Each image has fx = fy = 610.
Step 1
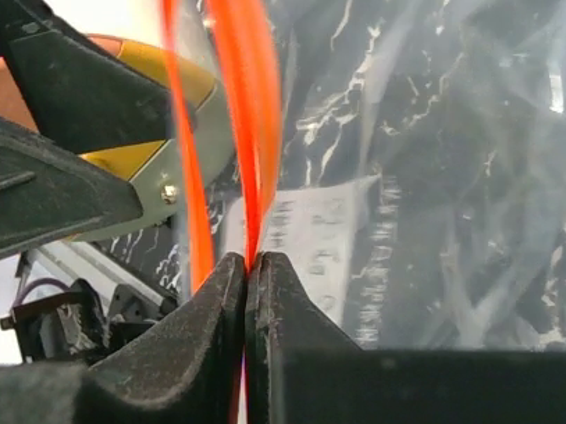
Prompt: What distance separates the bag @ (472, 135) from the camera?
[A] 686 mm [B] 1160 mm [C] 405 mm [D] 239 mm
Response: C

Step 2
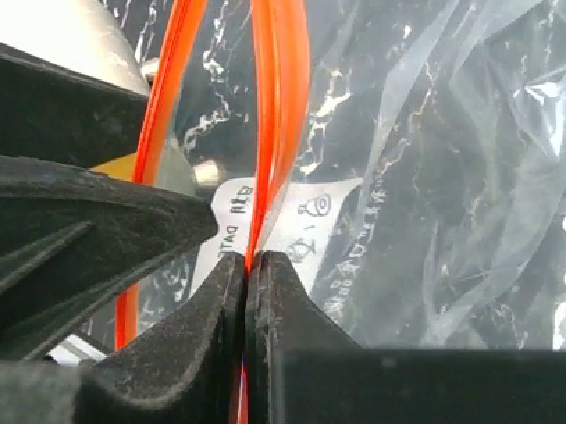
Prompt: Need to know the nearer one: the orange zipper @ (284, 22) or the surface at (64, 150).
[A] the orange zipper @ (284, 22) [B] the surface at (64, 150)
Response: A

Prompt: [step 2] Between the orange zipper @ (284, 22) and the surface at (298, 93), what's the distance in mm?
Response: 16 mm

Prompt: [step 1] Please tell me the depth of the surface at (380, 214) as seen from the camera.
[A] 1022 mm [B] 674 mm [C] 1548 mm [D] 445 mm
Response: D

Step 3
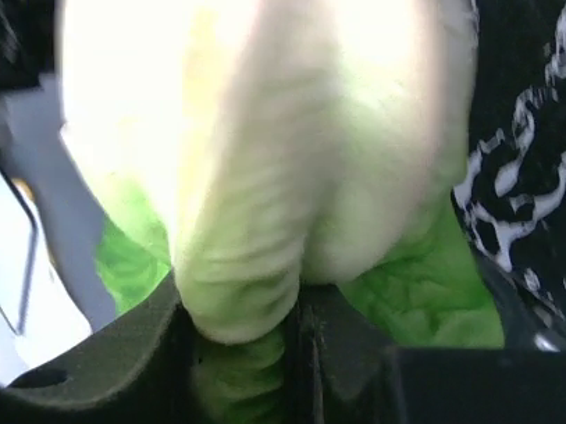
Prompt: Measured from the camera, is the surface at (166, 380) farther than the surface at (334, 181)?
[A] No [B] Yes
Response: A

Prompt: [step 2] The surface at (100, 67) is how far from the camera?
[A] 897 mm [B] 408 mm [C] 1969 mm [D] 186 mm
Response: B

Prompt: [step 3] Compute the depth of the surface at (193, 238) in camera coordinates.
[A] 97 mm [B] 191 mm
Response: A

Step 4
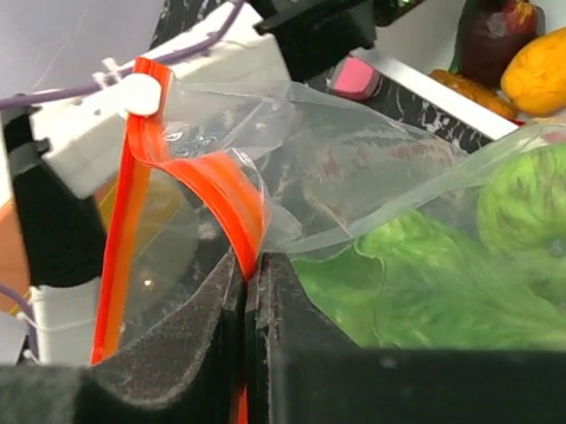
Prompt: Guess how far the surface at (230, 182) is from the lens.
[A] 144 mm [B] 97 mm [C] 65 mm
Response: A

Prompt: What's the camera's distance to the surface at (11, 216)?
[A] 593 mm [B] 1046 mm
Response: A

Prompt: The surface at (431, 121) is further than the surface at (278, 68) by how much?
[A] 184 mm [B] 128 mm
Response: A

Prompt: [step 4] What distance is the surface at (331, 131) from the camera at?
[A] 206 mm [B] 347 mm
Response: A

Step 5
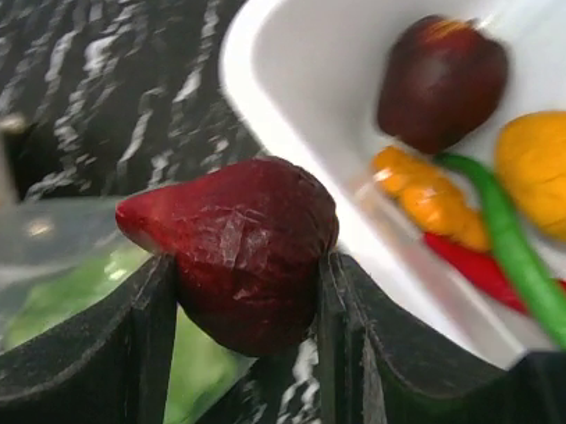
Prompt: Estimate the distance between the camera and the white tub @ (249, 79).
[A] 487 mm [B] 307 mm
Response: B

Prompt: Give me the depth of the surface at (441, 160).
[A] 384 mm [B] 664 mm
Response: A

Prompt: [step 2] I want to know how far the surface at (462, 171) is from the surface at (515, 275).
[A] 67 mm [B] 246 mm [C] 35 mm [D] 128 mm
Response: A

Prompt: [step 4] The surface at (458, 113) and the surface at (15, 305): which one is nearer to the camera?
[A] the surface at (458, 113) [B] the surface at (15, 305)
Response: A

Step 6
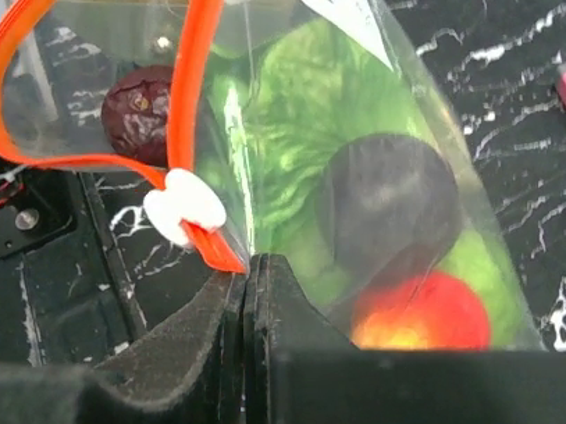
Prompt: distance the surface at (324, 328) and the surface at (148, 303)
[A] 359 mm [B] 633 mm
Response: A

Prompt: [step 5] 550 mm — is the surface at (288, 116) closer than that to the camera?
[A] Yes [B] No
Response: A

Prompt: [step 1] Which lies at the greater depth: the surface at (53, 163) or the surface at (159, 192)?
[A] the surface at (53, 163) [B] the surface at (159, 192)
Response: B

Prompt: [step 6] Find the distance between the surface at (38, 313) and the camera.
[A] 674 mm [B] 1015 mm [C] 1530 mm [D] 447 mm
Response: D

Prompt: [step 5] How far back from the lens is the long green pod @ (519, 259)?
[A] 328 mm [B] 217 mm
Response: A

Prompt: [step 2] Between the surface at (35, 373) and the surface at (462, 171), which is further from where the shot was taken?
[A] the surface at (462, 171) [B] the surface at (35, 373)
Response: A

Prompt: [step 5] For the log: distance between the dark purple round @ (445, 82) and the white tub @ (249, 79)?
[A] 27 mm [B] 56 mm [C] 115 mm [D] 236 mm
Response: C

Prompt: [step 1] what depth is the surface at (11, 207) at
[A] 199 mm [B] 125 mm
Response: A

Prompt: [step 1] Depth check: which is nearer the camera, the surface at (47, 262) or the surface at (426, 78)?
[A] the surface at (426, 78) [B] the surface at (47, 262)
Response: A

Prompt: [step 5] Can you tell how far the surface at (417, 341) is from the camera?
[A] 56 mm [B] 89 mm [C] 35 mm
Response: B

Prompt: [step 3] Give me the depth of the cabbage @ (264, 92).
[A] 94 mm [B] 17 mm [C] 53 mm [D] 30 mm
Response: A

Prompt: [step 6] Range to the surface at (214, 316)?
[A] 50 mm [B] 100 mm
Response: B

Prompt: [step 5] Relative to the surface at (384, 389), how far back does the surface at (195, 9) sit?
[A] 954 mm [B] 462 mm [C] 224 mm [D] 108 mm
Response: B

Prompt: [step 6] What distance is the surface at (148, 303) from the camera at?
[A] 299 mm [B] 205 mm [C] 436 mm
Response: C

